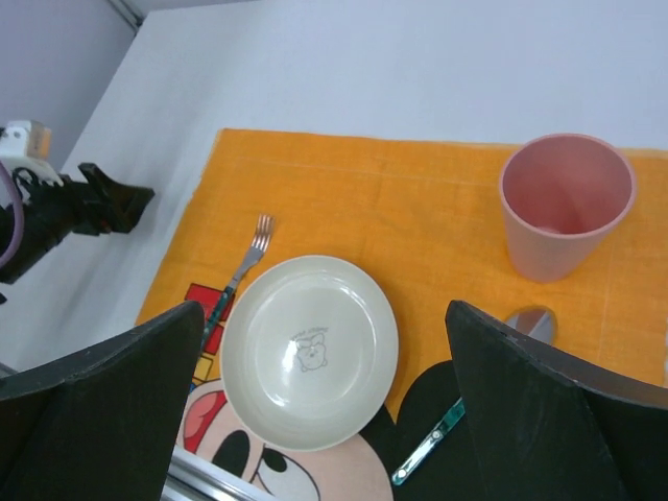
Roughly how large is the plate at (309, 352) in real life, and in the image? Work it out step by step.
True span ≈ 19.7 cm
Edge pixels: (309, 256), (309, 450)
Span in pixels = 450 − 256 = 194 px
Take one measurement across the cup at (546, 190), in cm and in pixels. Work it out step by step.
True span ≈ 8.7 cm
Edge pixels: (510, 157), (600, 241)
Span in pixels = √((600 − 510)² + (241 − 157)²) = 123 px
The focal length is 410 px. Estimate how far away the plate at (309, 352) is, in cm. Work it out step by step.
Depth = focal length × true span / span in pixels = 410 × 19.7 / 194 = 41.6 cm
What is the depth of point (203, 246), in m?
0.546
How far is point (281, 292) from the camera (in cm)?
46.8
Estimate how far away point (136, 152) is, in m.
0.674
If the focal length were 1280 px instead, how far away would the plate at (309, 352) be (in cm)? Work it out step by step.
Depth = focal length × true span / span in pixels = 1280 × 19.7 / 194 = 130.0 cm
